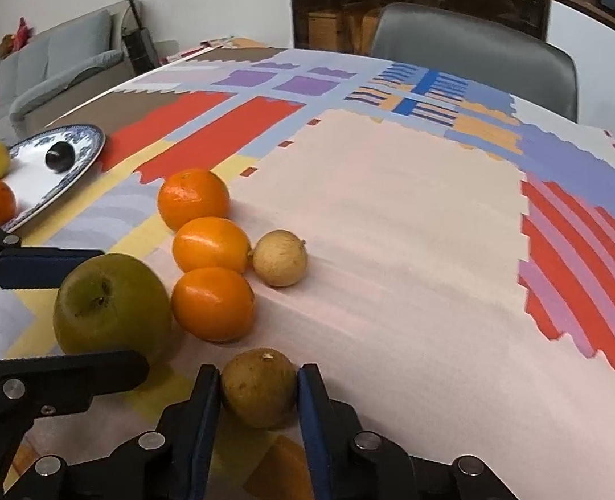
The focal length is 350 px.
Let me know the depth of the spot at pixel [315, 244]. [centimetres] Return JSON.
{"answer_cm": 18.8}

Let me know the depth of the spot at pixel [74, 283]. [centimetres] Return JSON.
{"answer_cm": 10.7}

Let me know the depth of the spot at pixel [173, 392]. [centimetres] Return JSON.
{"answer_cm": 12.6}

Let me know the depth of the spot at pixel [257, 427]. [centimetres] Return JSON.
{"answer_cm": 10.8}

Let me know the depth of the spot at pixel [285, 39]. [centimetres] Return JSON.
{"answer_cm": 145.2}

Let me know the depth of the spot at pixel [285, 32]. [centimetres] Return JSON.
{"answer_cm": 142.5}

